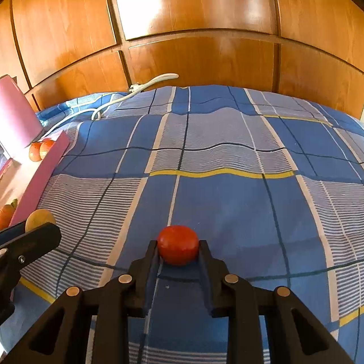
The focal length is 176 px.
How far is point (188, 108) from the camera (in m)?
0.29
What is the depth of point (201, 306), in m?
0.10
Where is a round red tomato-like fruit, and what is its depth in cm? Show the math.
Position in the image: (179, 244)
Edge pixels: (157, 246), (199, 246)
Size in the image = 199 - 157 = 42 px
Physical size: about 2.7 cm
Depth = focal length * physical size / size in the image = 176 * 2.7 / 42 = 11.3 cm
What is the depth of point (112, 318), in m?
0.05
